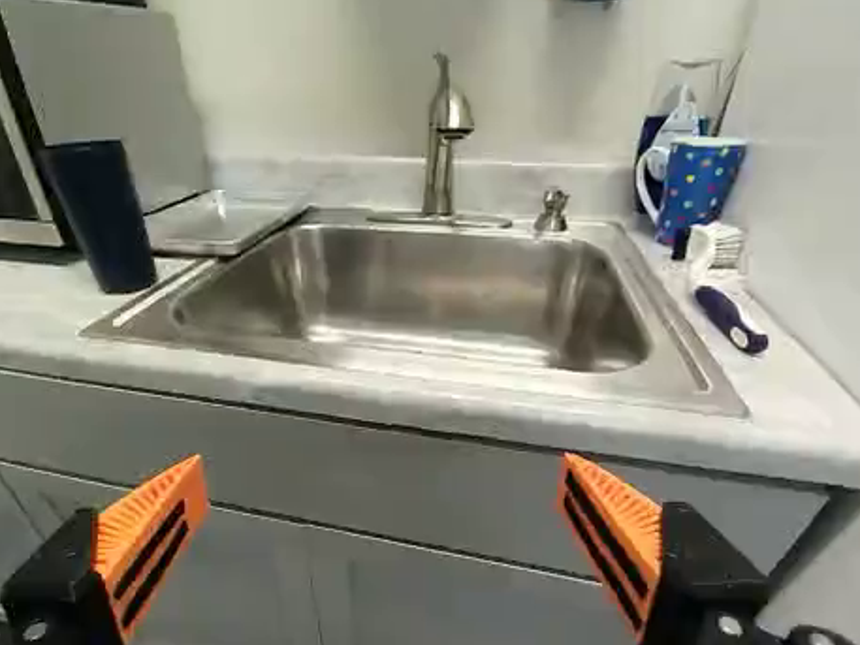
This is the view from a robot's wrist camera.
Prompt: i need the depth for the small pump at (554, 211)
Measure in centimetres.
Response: Depth: 74.8 cm.

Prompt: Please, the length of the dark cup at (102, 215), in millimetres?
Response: I'd put the dark cup at (102, 215) at 168 mm.

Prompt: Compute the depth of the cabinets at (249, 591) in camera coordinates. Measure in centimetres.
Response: Close to 63.6 cm.

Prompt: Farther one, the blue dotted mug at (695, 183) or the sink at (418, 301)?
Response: I'd go with the sink.

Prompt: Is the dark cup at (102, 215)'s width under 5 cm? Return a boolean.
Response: false

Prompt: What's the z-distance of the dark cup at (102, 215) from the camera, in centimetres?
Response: It's roughly 51.0 cm from the lens.

